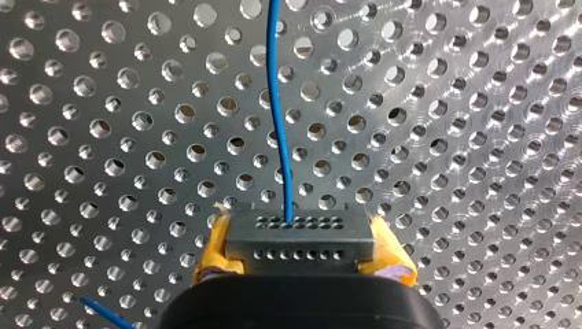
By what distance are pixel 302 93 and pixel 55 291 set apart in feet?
0.569

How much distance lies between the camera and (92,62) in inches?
7.20

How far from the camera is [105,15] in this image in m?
0.175

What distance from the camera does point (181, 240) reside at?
0.729 ft

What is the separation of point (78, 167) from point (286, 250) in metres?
0.140

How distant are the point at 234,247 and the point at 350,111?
10.9cm

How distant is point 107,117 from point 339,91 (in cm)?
10.9

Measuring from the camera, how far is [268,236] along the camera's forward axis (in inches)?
4.55

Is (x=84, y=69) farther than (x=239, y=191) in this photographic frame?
No

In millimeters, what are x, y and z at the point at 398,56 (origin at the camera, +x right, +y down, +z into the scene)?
(49, -55, 191)

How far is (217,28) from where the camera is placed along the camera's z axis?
7.10 inches

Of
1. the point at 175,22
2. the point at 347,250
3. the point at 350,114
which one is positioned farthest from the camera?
the point at 350,114

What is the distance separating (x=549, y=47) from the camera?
195 mm

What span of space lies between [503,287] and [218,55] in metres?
0.215

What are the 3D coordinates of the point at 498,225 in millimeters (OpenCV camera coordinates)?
(116, 28, 234)

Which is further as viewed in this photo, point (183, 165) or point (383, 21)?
point (183, 165)

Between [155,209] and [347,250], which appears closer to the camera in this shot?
[347,250]

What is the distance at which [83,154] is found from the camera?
0.655ft

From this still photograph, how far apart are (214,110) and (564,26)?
167 mm

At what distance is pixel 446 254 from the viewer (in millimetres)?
239

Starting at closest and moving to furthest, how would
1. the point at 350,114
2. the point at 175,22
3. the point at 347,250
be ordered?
1. the point at 347,250
2. the point at 175,22
3. the point at 350,114

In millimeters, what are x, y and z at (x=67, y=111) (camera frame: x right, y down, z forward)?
(-104, -30, 192)

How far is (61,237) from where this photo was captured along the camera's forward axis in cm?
21.6
